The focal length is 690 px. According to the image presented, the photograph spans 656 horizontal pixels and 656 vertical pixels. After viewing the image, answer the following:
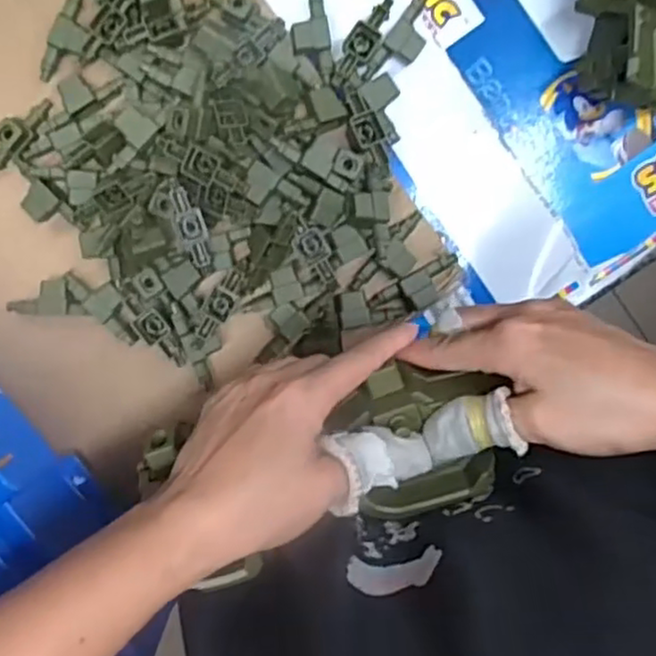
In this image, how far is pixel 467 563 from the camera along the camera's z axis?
25.6 centimetres

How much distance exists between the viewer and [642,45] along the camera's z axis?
1.333 ft

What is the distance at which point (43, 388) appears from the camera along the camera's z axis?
49.7cm

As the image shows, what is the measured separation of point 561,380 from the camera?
0.290 m

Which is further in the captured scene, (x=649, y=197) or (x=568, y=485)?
(x=649, y=197)

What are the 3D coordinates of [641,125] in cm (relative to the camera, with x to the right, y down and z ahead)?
(21.9, -14.2, 48.5)

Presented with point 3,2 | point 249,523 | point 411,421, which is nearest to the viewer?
point 249,523

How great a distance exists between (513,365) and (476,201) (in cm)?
22.9

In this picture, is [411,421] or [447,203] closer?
[411,421]

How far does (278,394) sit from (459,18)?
32.5 cm

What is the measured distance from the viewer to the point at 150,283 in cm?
47.6

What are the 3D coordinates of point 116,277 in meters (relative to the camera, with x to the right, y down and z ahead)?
(-0.151, -0.036, 0.482)

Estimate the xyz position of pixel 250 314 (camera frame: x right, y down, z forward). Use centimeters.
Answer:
(-5.7, -1.0, 50.2)

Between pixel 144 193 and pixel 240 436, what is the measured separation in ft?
0.780

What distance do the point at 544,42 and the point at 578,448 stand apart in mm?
318

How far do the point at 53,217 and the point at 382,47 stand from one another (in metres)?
0.261

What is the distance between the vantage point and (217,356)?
496 millimetres

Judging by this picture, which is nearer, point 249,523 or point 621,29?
point 249,523

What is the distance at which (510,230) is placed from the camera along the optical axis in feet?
1.625

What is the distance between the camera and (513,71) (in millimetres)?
483

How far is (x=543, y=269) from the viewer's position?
0.497 m

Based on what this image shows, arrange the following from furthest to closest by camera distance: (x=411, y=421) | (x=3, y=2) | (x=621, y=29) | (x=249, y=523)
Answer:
(x=3, y=2)
(x=621, y=29)
(x=411, y=421)
(x=249, y=523)

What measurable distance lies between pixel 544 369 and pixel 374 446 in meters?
0.079
